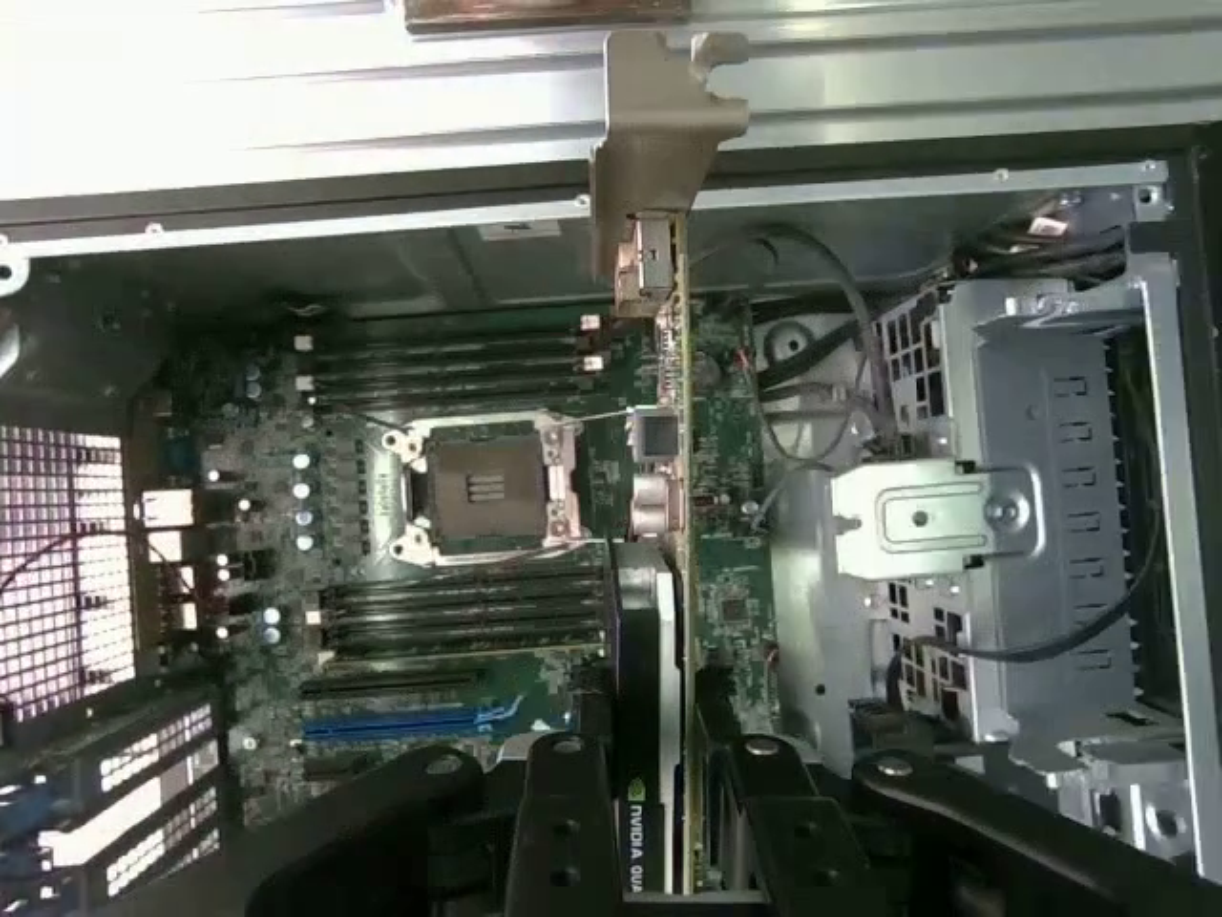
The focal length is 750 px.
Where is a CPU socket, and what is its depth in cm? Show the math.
Location: (489, 495)
Opposite edges: (405, 493), (569, 482)
Span in pixels = √((569 - 405)² + (493 - 482)²) = 164 px
True span ≈ 8.4 cm
Depth = focal length · true span / span in pixels = 750 · 8.4 / 164 = 38.4 cm
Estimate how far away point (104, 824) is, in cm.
28.5
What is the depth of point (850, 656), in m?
0.40
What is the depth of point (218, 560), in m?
0.37
